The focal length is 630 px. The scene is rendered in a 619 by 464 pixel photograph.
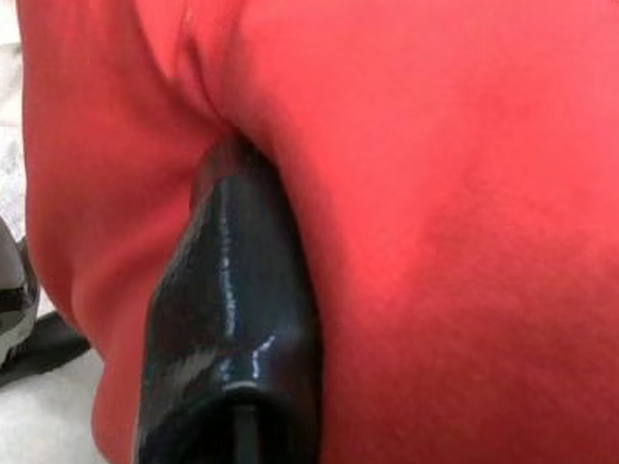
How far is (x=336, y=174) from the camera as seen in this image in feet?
0.199

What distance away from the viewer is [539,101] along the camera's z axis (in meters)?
0.064

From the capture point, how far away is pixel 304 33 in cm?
7.3

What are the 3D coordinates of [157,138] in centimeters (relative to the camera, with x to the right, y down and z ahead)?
(-2.6, -1.6, 10.1)

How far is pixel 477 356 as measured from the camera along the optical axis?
0.188 feet

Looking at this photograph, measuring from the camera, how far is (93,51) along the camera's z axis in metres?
0.106

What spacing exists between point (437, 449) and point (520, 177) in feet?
0.086

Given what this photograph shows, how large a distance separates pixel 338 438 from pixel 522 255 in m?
0.023

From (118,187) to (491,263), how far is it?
7.2 centimetres

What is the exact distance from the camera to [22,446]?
0.720m

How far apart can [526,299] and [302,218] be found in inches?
0.84

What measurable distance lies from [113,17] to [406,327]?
77 mm

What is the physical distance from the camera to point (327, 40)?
0.071 metres

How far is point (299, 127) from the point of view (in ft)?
0.213

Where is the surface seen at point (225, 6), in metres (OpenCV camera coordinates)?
(-0.012, -0.032, 0.086)

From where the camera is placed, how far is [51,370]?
73.9 cm

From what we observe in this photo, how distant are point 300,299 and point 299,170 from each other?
0.013m

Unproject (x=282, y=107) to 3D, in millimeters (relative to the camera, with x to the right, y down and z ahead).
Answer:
(-3, -14, 68)
